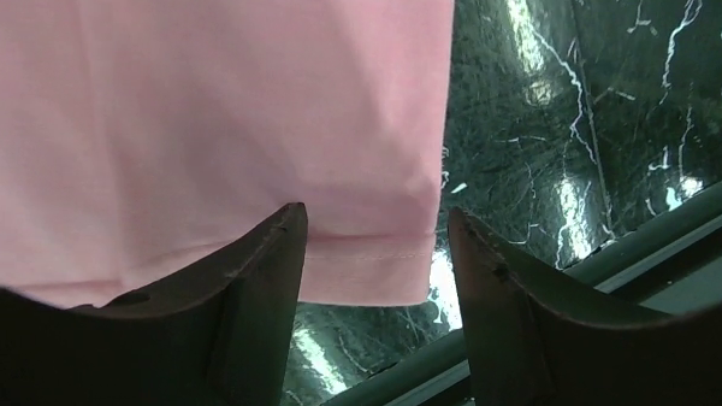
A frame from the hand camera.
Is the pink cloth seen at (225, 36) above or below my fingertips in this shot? The pink cloth seen at (225, 36) appears above the fingertips in the shot.
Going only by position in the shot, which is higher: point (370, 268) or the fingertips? The fingertips are higher in the shot.
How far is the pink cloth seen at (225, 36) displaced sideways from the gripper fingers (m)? About 0.043 m to the left, I think.
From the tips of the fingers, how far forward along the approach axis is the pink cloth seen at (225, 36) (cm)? Estimated 3.1 cm.
